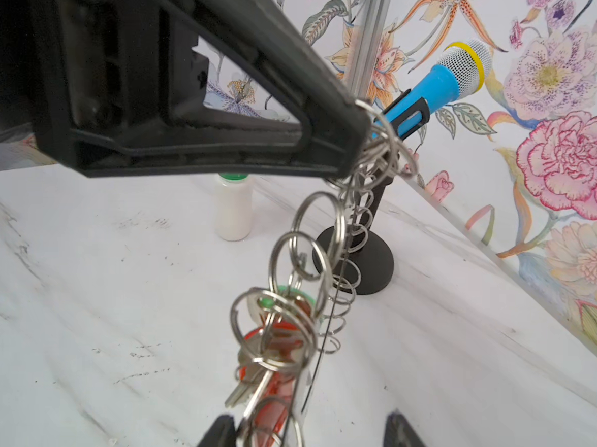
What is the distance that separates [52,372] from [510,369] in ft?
1.582

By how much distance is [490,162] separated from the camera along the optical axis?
1.817 feet

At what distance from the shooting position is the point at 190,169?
0.098m

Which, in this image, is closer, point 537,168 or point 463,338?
point 463,338

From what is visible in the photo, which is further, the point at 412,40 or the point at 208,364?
the point at 412,40

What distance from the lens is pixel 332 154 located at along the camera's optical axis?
8.8cm

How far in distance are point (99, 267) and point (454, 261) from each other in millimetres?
483

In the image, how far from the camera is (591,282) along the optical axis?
17.88 inches

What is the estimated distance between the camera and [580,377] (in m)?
0.390

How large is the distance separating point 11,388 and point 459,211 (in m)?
0.650

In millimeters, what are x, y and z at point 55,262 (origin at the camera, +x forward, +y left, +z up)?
(410, 287, -44)

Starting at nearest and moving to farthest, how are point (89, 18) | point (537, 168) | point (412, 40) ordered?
point (89, 18) → point (537, 168) → point (412, 40)

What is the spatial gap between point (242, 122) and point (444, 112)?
601mm

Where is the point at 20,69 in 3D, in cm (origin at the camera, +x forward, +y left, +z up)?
(9.0, 7.1, 3.6)

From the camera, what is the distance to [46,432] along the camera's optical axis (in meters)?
0.284

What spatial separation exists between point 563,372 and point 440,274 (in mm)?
175

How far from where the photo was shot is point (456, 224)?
24.57 inches

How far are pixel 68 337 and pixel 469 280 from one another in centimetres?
49.8

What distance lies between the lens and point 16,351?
0.329m

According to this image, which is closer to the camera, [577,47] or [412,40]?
[577,47]

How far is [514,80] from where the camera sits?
1.647ft

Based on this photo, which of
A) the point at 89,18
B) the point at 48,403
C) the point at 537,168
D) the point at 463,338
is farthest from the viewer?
the point at 537,168

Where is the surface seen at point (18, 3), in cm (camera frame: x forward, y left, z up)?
(8.2, 6.4, 4.7)
